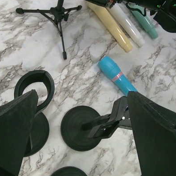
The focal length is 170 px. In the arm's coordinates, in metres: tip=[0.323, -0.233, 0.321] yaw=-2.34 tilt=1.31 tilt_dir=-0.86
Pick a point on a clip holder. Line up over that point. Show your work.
Clip holder: pixel (81, 127)
Where the gripper would land: (49, 132)
Error right in the image ~ 0.074 m
Error up in the image ~ 0.012 m
Image right, in the arm's axes = (cos(yaw), sin(yaw)) = (cos(-2.34), sin(-2.34)) = (-0.696, -0.718)
Image up, in the arm's axes = (-sin(yaw), cos(yaw)) = (0.718, -0.696)
Move = error right * image right + error up * image up = 0.074 * (-0.696, -0.718) + 0.012 * (0.718, -0.696) = (-0.043, -0.061) m
Goal = tip + move = (0.323, -0.233) + (-0.043, -0.061) = (0.280, -0.294) m
Distance to move = sqrt((-0.043)**2 + (-0.061)**2) = 0.075 m
Lined up to begin with (within 0.02 m)? 0.075 >= 0.02, so no
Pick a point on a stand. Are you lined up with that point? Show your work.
Stand: pixel (61, 12)
Where the gripper would land: (49, 132)
Error right in the image ~ -0.005 m, after correcting for the viewing angle (in raw pixels, the point is right of the landing spot)
Error up in the image ~ 0.291 m
Image right, in the arm's axes = (cos(yaw), sin(yaw)) = (cos(-2.34), sin(-2.34)) = (-0.696, -0.718)
Image up, in the arm's axes = (-sin(yaw), cos(yaw)) = (0.718, -0.696)
Move = error right * image right + error up * image up = -0.005 * (-0.696, -0.718) + 0.291 * (0.718, -0.696) = (0.212, -0.199) m
Goal = tip + move = (0.323, -0.233) + (0.212, -0.199) = (0.535, -0.432) m
Distance to move = sqrt(0.212**2 + (-0.199)**2) = 0.291 m
Lined up (within 0.02 m)? 0.291 >= 0.02, so no
